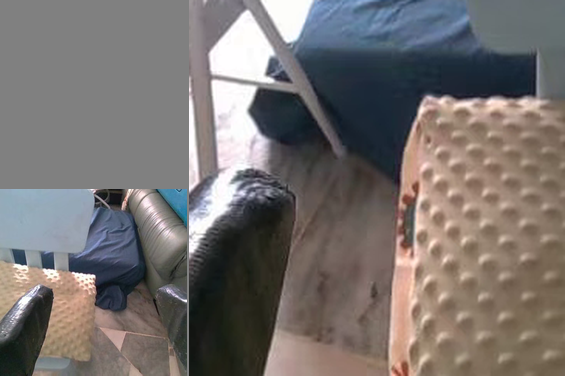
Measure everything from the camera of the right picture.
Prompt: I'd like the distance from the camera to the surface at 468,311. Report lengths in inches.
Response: 16.5

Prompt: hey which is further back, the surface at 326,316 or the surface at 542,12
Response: surface at 326,316

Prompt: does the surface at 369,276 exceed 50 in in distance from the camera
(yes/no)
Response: No.

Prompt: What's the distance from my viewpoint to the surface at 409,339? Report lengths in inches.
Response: 17.3

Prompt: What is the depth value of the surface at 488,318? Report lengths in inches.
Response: 16.2

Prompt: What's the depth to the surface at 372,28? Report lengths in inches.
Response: 35.3

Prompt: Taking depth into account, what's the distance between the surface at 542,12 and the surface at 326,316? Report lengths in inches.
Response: 22.7

